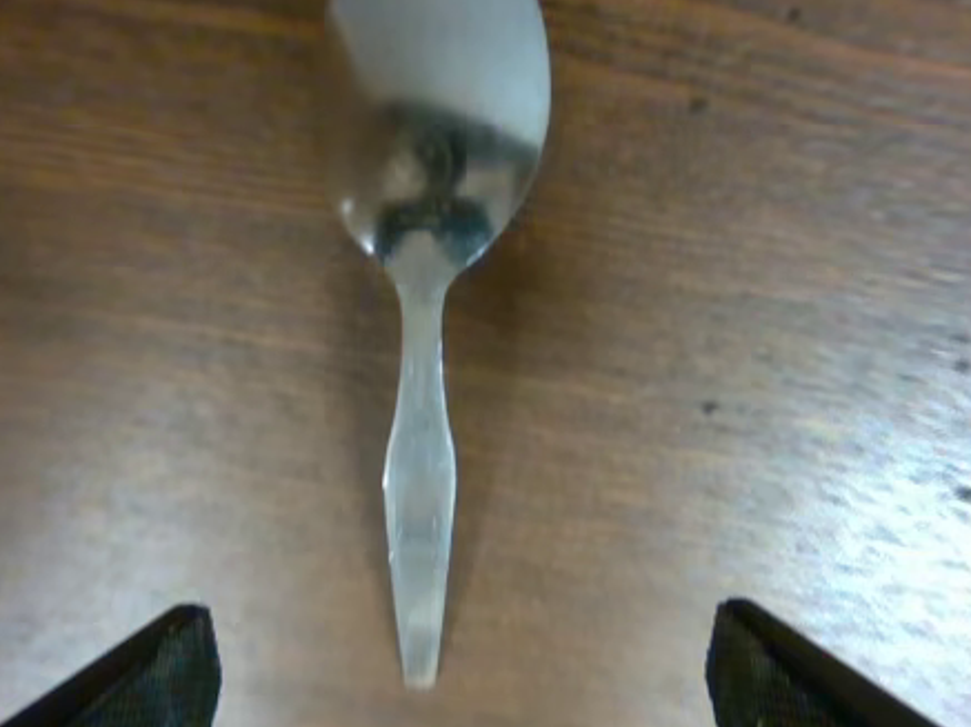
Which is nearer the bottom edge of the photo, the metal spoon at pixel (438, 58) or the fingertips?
The fingertips.
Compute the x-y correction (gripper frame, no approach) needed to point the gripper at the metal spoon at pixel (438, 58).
0.003m to the left, then 0.069m up.
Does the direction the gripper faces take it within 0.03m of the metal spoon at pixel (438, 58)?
No.
